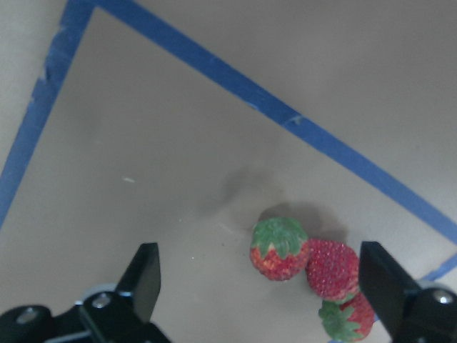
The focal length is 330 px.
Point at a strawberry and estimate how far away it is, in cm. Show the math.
Pixel: (280, 246)
Opposite edges: (279, 217), (279, 280)
Size in the image = 280 - 217 = 63 px
Physical size ~ 3.2 cm
Depth = focal length * physical size / size in the image = 330 * 3.2 / 63 = 16.8 cm
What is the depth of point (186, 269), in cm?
20.7
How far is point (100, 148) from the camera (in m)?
0.164
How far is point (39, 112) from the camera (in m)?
0.154
